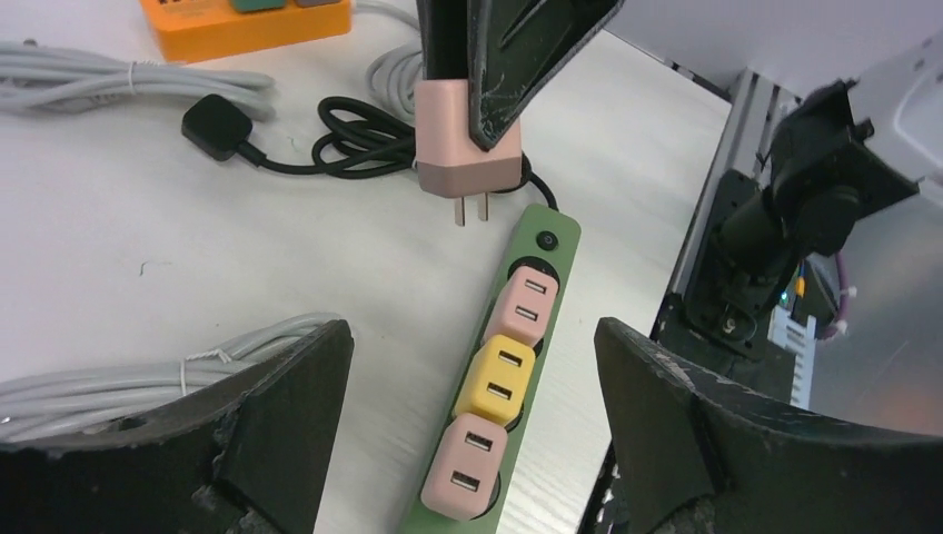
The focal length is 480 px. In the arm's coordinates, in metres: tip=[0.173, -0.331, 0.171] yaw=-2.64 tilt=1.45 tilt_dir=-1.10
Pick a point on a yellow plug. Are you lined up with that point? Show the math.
Yellow plug: pixel (493, 392)
Where the gripper would land if it went straight down: (413, 443)
Offset right in the image: about 0.029 m
Offset up in the image: about 0.009 m
Image right, in the arm's axes = (cos(yaw), sin(yaw)) = (cos(-2.64), sin(-2.64)) = (-0.877, -0.481)
Image up, in the arm's axes = (-sin(yaw), cos(yaw)) = (0.481, -0.877)
Move = offset right * image right + offset up * image up = 0.029 * (-0.877, -0.481) + 0.009 * (0.481, -0.877) = (-0.021, -0.022) m
Goal = tip + move = (0.173, -0.331) + (-0.021, -0.022) = (0.152, -0.353) m
Distance to move = sqrt((-0.021)^2 + (-0.022)^2) = 0.030 m
Lined up (within 0.02 m)? 0.030 >= 0.02, so no
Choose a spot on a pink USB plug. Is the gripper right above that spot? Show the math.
Pink USB plug: pixel (518, 322)
Where the gripper would land if it went straight down: (413, 443)
Offset right in the image: about 0.042 m
Offset up in the image: about 0.046 m
Image right, in the arm's axes = (cos(yaw), sin(yaw)) = (cos(-2.64), sin(-2.64)) = (-0.877, -0.481)
Image up, in the arm's axes = (-sin(yaw), cos(yaw)) = (0.481, -0.877)
Move = offset right * image right + offset up * image up = 0.042 * (-0.877, -0.481) + 0.046 * (0.481, -0.877) = (-0.015, -0.061) m
Goal = tip + move = (0.173, -0.331) + (-0.015, -0.061) = (0.158, -0.392) m
Distance to move = sqrt((-0.015)^2 + (-0.061)^2) = 0.063 m
Lined up (within 0.02 m)? 0.063 >= 0.02, so no
